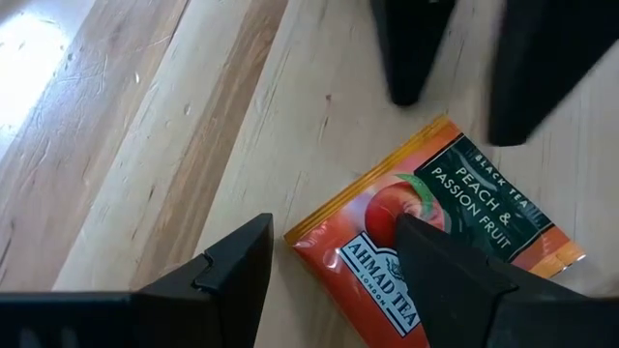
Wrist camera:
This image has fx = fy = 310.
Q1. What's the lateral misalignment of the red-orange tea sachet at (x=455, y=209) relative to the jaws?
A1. 0.037 m right.

